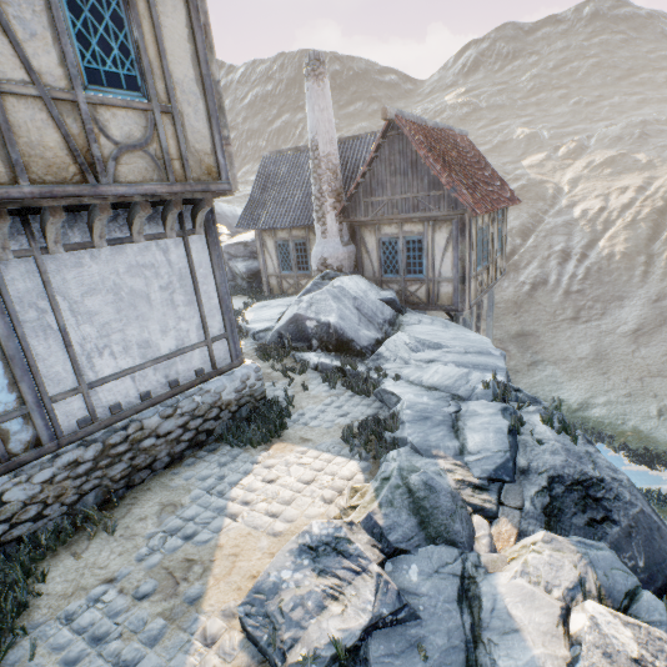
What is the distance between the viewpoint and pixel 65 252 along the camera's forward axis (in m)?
5.22

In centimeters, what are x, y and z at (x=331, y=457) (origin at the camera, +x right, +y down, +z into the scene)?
(-2, 193, 612)

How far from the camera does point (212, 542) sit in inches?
188

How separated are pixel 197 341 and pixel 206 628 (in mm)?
4195

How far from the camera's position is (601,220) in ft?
126

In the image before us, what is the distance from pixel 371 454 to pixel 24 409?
15.0ft

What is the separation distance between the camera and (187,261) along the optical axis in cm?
654

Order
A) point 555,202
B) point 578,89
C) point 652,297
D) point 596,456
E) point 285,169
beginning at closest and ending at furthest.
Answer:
point 596,456 → point 285,169 → point 652,297 → point 555,202 → point 578,89

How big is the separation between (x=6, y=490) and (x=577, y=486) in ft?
22.6

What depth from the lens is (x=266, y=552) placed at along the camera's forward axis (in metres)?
4.53

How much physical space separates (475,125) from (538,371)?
63.2m

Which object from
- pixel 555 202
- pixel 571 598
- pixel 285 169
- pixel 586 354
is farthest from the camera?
pixel 555 202

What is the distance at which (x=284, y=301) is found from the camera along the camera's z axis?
49.0 ft

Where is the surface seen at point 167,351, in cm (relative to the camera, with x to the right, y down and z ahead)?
(-259, 30, 642)

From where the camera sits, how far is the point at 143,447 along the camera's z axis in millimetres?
6030

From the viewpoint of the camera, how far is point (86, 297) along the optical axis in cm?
546

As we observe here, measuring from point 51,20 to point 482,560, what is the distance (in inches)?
279

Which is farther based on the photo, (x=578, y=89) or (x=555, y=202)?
(x=578, y=89)

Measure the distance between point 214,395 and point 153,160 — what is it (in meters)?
3.66

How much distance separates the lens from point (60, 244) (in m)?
5.12

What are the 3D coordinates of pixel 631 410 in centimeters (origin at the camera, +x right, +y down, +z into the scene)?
(1733, 448, 2226)

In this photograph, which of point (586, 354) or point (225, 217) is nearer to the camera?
point (586, 354)
